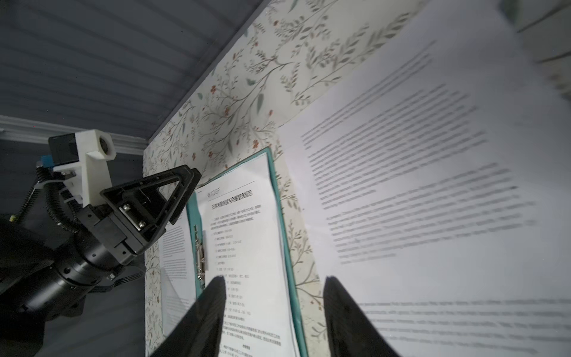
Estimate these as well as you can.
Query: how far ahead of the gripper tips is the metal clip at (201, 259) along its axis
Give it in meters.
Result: ~0.226 meters
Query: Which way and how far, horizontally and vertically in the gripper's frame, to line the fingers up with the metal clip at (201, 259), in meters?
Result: left: 0.144 meters; down: 0.235 meters
